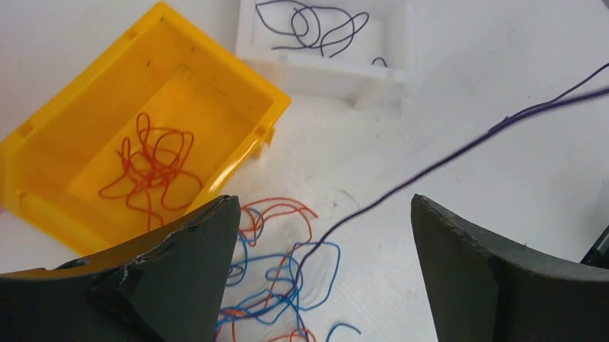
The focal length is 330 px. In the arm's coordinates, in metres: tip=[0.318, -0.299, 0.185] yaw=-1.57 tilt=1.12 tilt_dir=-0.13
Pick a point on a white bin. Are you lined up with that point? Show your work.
White bin: pixel (343, 77)
Where the gripper would land if it went straight down: (280, 221)
Offset right in the picture ~ 0.043 m
Offset up in the picture ~ 0.119 m
Picture right, in the arm's axes = (cos(yaw), sin(yaw)) = (cos(-1.57), sin(-1.57)) = (0.001, -1.000)
Picture up, in the arm's axes = (-sin(yaw), cos(yaw)) = (1.000, 0.001)
Move = offset right * picture right + offset up * picture up = 0.043 * (0.001, -1.000) + 0.119 * (1.000, 0.001) = (0.119, -0.043) m
New position = tip + move = (0.318, -0.299) + (0.119, -0.043) = (0.437, -0.342) m
Length of the move = sqrt(0.119**2 + (-0.043)**2) = 0.127 m
Lined up (within 0.02 m)? 0.127 >= 0.02, so no
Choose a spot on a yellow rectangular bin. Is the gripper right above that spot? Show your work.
Yellow rectangular bin: pixel (131, 150)
Where the gripper would land if it went straight down: (280, 221)
Offset right in the picture ~ -0.129 m
Offset up in the picture ~ 0.056 m
Picture right, in the arm's axes = (cos(yaw), sin(yaw)) = (cos(-1.57), sin(-1.57)) = (0.001, -1.000)
Picture up, in the arm's axes = (-sin(yaw), cos(yaw)) = (1.000, 0.001)
Move = offset right * picture right + offset up * picture up = -0.129 * (0.001, -1.000) + 0.056 * (1.000, 0.001) = (0.056, 0.129) m
New position = tip + move = (0.318, -0.299) + (0.056, 0.129) = (0.374, -0.170) m
Length of the move = sqrt(0.056**2 + 0.129**2) = 0.141 m
Lined up (within 0.02 m)? 0.141 >= 0.02, so no
